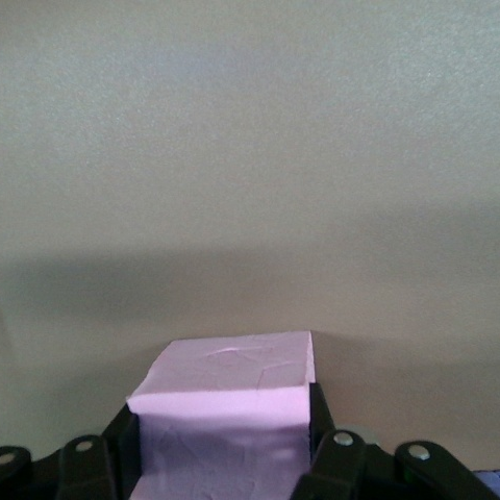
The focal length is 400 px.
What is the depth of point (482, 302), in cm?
16.7
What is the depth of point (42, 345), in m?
0.20
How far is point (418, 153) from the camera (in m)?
0.16
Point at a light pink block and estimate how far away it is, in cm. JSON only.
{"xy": [219, 403], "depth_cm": 12.2}
